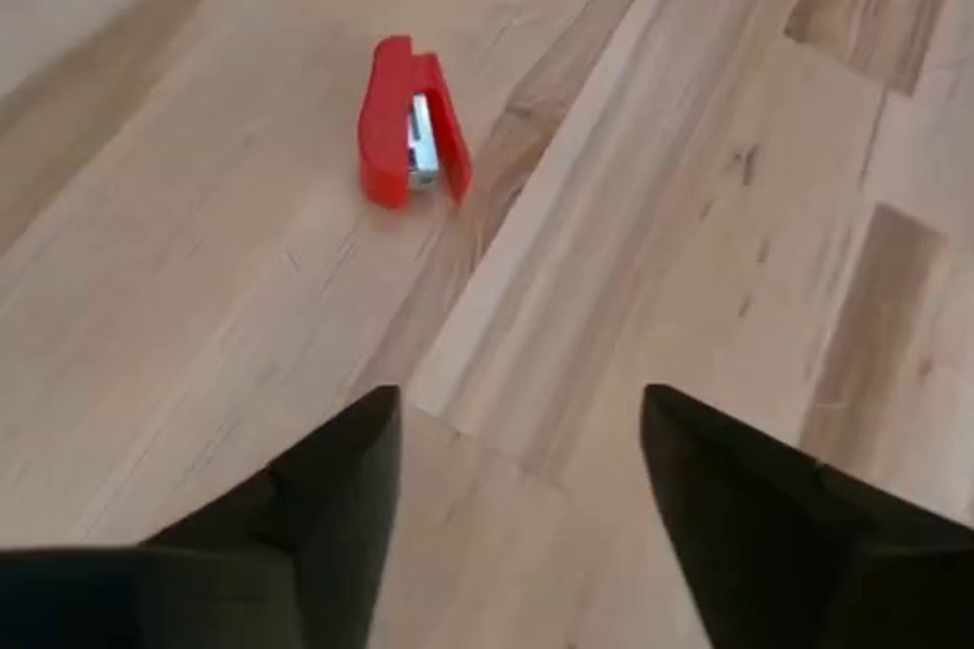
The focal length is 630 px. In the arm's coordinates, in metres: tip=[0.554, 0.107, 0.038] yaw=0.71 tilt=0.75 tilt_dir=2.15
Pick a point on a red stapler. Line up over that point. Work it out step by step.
Red stapler: pixel (412, 124)
Spot straight below the gripper: (502, 439)
Offset right in the image: about -0.022 m
Offset up in the image: about 0.069 m
Image right, in the arm's axes = (cos(yaw), sin(yaw)) = (cos(0.71), sin(0.71)) = (0.758, 0.652)
Image up, in the arm's axes = (-sin(yaw), cos(yaw)) = (-0.652, 0.758)
Move = offset right * image right + offset up * image up = -0.022 * (0.758, 0.652) + 0.069 * (-0.652, 0.758) = (-0.062, 0.038) m
New position = tip + move = (0.554, 0.107) + (-0.062, 0.038) = (0.492, 0.145) m
Distance to move = sqrt((-0.062)^2 + 0.038^2) = 0.073 m
Lined up before moving (within 0.02 m)? 0.073 >= 0.02, so no
